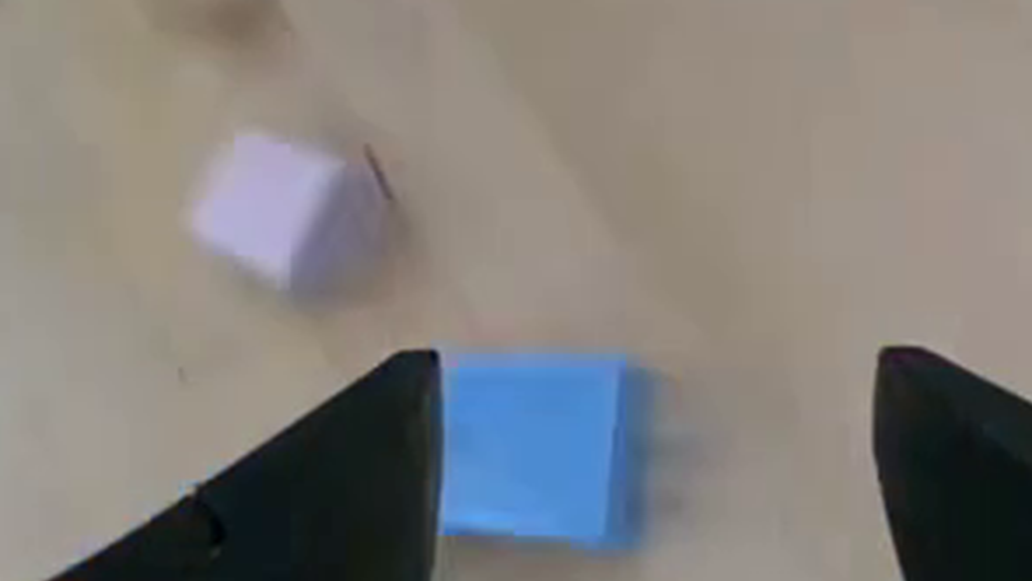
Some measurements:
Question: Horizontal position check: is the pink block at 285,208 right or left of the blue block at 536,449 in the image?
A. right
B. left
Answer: B.

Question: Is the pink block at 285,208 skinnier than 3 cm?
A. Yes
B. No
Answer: B.

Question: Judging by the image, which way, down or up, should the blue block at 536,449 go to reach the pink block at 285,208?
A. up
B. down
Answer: A.

